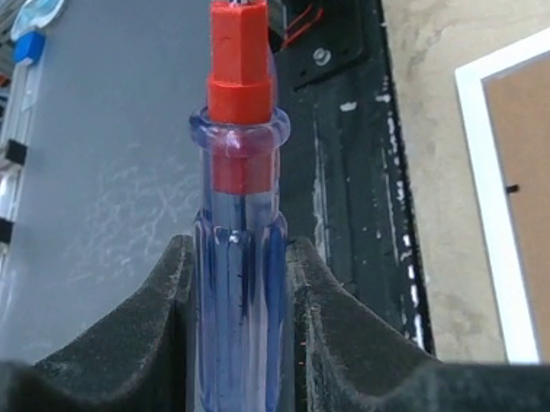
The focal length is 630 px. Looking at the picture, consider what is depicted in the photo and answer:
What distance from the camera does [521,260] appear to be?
34.5 centimetres

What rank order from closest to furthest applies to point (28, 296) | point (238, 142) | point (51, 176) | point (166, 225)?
1. point (238, 142)
2. point (166, 225)
3. point (28, 296)
4. point (51, 176)

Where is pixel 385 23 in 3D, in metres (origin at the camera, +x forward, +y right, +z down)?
(0.478, 0.084, -0.139)

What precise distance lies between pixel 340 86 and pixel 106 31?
1.330 ft

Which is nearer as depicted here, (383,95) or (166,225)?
(383,95)

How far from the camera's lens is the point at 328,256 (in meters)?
0.43

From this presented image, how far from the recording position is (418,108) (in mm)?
432

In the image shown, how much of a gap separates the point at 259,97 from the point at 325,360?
0.198 ft

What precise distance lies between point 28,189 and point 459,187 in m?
0.55

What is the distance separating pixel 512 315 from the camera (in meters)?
0.34

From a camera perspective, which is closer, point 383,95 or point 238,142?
point 238,142

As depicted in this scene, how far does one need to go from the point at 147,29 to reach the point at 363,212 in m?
0.40

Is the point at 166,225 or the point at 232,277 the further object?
the point at 166,225

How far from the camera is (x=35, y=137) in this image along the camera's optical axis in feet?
2.60

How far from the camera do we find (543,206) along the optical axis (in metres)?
0.34

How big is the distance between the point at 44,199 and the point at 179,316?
0.68 meters

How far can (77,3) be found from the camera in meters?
0.85

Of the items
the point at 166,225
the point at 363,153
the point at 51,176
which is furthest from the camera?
the point at 51,176

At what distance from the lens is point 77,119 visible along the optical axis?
0.73m

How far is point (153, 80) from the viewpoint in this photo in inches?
25.74

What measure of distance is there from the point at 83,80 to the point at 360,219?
472 mm

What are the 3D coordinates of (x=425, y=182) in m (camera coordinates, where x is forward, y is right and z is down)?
(0.408, 0.096, -0.016)

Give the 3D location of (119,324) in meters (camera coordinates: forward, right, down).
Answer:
(0.090, -0.022, 0.017)
